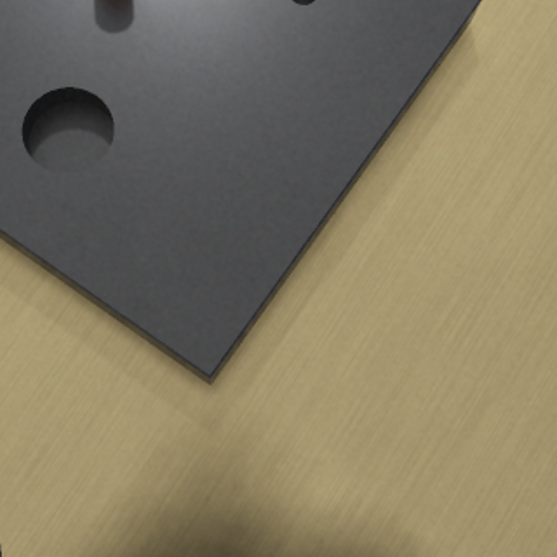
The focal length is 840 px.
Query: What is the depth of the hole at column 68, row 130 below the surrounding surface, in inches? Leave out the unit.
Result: 0.3
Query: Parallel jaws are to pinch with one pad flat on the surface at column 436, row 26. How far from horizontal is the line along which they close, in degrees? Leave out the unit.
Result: 90
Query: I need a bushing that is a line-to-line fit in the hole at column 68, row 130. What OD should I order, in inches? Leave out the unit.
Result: 0.8
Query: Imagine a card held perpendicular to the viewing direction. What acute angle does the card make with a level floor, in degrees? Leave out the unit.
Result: 16
